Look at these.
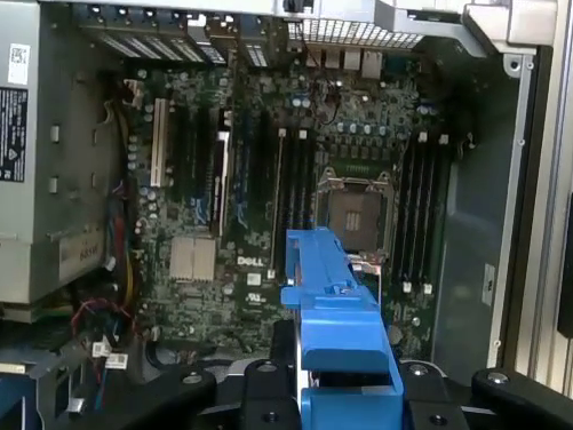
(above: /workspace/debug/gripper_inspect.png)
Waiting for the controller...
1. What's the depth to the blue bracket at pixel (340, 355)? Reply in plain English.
Roughly 0.10 m from the viewpoint.
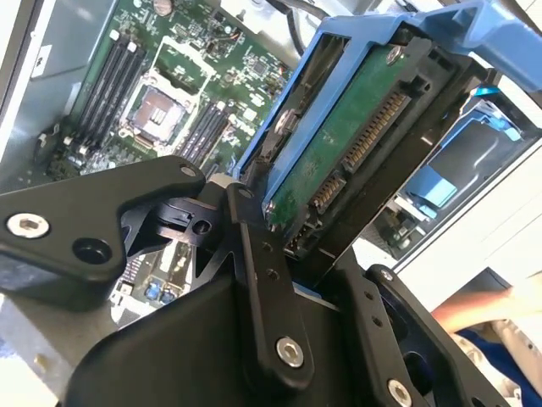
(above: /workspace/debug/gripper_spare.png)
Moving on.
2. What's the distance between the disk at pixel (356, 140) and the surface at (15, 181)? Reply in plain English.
Estimated: 0.42 m.
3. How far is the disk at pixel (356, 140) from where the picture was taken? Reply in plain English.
That's 0.10 m.
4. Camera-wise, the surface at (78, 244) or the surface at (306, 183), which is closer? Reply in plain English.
Closer: the surface at (78, 244)
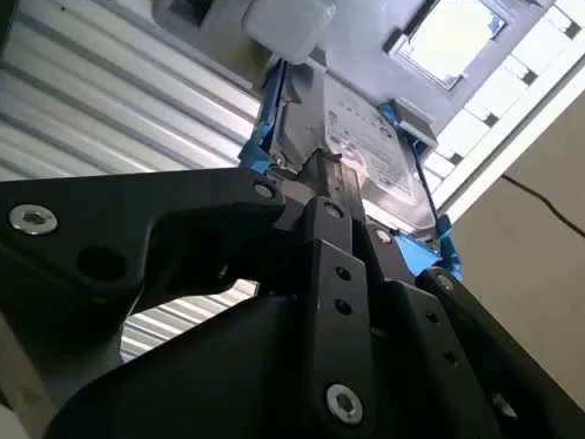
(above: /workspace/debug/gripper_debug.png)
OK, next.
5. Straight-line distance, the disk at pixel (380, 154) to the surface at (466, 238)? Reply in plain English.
~1.26 m
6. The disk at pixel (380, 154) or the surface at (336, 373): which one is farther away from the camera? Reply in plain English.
the disk at pixel (380, 154)
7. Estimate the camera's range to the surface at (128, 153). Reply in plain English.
Around 0.37 m.
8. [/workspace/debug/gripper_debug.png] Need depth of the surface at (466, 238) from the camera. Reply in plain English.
It's 1.42 m away.
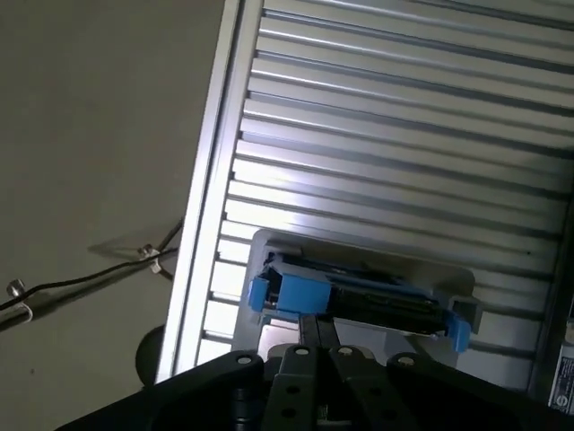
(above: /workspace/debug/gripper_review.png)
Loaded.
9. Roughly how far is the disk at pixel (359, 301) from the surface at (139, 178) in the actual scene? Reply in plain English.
Straight line: 1.12 m.
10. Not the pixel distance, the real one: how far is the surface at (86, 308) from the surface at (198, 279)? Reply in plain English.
It's about 1.03 m.
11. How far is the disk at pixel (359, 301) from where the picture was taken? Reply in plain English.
0.19 m, roughly.
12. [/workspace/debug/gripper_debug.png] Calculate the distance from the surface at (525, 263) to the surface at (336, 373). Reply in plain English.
approx 1.60 m
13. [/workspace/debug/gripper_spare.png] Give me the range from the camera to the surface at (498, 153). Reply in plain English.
Maybe 0.34 m.
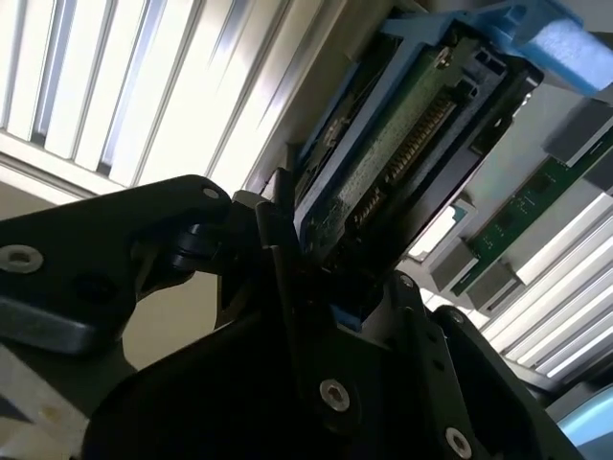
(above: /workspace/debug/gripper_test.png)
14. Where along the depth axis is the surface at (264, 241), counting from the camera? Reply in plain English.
Roughly 0.10 m from the viewpoint.
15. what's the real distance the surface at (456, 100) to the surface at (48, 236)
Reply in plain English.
approx 0.09 m
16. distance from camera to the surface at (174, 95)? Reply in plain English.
Roughly 0.22 m from the viewpoint.
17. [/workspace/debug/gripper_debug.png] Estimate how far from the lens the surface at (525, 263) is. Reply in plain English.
That's 1.48 m.
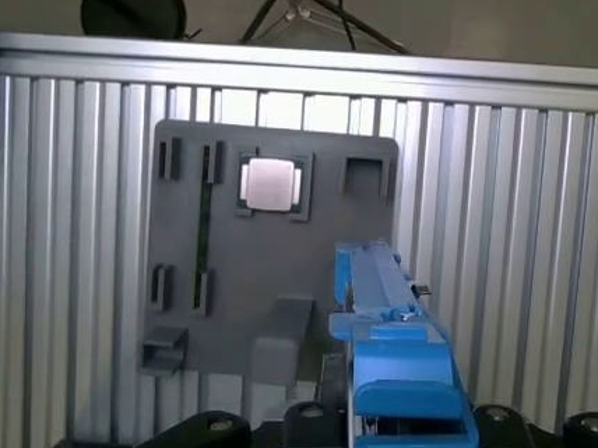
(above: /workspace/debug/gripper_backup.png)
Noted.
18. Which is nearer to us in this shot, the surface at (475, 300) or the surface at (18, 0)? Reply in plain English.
Pretty sure it's the surface at (475, 300).
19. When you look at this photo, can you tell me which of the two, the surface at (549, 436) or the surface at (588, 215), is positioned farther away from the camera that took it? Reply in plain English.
Farther: the surface at (588, 215)
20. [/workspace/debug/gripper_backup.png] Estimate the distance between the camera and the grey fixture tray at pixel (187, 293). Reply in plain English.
Close to 0.48 m.
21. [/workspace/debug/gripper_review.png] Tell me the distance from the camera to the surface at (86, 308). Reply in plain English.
Approximately 1.17 m.
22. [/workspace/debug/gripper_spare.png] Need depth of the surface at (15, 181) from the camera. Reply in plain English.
Depth: 0.38 m.
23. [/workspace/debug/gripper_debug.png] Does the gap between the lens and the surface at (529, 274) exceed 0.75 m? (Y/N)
Y
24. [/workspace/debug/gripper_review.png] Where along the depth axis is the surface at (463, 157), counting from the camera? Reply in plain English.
Approximately 0.34 m.
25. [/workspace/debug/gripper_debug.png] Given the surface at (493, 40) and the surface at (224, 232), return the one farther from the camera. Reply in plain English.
I think the surface at (493, 40).
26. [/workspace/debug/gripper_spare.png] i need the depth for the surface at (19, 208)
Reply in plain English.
0.07 m or so.
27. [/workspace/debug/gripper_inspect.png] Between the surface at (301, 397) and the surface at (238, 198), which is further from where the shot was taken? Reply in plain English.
The surface at (238, 198) is the farther one.
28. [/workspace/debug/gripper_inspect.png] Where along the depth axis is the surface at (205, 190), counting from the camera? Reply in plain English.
The surface at (205, 190) sits about 0.46 m away.
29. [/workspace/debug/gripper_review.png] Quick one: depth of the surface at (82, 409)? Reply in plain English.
Roughly 1.17 m from the viewpoint.
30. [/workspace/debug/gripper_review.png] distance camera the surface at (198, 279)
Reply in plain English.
Maybe 0.35 m.
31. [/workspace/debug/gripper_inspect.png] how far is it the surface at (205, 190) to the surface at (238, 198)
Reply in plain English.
Just about 0.04 m.
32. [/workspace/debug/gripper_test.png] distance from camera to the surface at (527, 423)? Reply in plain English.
0.08 m from the camera.
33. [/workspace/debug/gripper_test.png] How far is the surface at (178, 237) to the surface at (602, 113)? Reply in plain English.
0.23 m
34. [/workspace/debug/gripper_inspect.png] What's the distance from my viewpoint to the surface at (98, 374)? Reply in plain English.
0.43 m.
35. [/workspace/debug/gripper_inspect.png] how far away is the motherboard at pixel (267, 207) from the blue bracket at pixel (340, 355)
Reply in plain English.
~0.36 m
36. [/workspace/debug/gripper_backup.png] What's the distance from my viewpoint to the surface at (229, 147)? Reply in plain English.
It's about 0.47 m away.
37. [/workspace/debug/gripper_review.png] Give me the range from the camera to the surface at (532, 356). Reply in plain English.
0.34 m.
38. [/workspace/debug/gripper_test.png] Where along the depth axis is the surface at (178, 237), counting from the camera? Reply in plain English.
The depth is 0.10 m.
